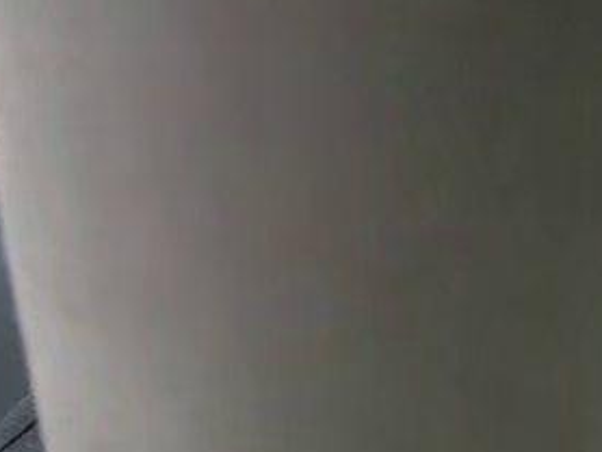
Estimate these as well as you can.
In this picture, how far from the camera is the spot at pixel (98, 24), in cm?
~4.3 cm
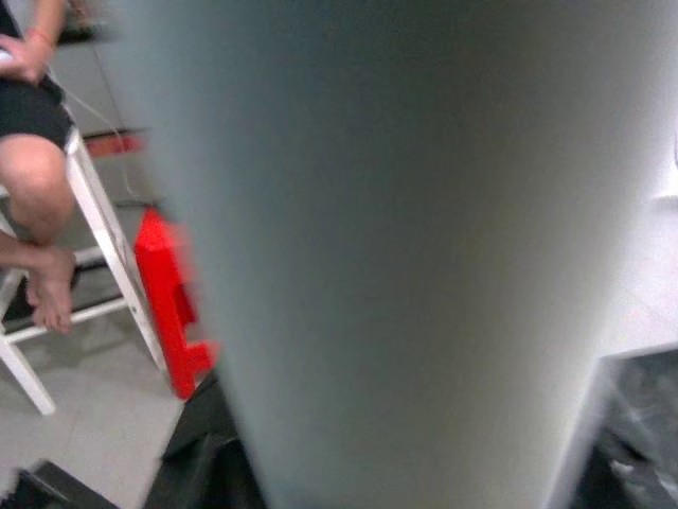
In this picture, how far from the camera is the spot at pixel (369, 261), in cm?
~4.3 cm
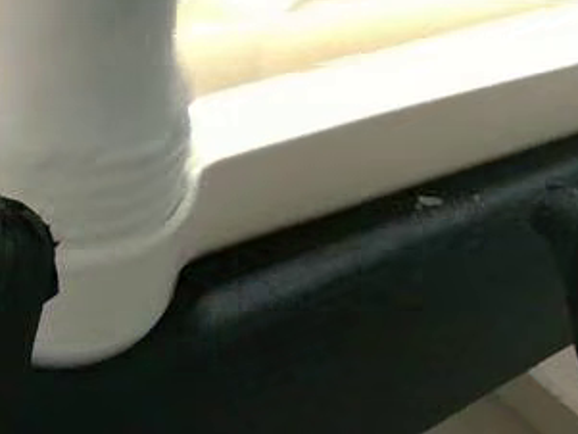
In this picture, how far from the camera is the spot at pixel (271, 319), in cm?
~20.9 cm
